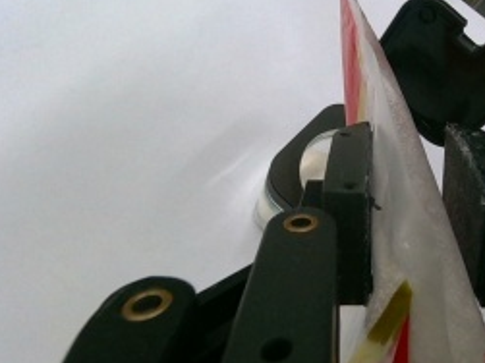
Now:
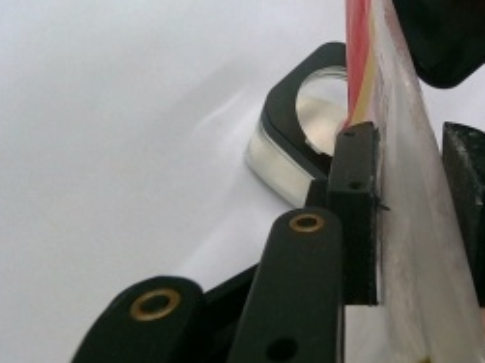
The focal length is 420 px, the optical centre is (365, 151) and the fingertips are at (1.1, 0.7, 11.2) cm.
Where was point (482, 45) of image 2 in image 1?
out of view
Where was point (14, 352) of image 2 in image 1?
out of view
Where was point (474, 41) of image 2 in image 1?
[477, 99]
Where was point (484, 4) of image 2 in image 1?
[482, 69]
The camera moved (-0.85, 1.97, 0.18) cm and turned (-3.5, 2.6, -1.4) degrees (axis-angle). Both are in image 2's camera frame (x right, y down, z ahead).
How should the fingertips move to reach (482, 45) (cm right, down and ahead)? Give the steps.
Match in image 1: out of view, so can't triangulate
Depth: about 21.3 cm
Right of the camera = (x - centre x) * depth / focal length = (482 - 365) * 21.3 / 420 = 5.9 cm
Down from the camera = (y - centre y) * depth / focal length = (45 - 151) * 21.3 / 420 = -5.4 cm
From the fingertips = (right, down, depth) - fingertips = (5.9, -5.4, 21.3) - (1.1, 0.7, 11.2) = (4.8, -6.1, 10.1) cm
Between the fingers? no
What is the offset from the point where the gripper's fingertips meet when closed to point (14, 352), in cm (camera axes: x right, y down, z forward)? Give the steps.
Match in image 1: out of view, so can't triangulate
Depth: about 20.8 cm
Right of the camera: about -17.6 cm
Down from the camera: about 10.1 cm
From the fingertips = (right, down, depth) - fingertips = (-17.6, 10.1, 20.8) - (1.1, 0.7, 11.2) = (-18.7, 9.4, 9.6) cm
Between the fingers? no
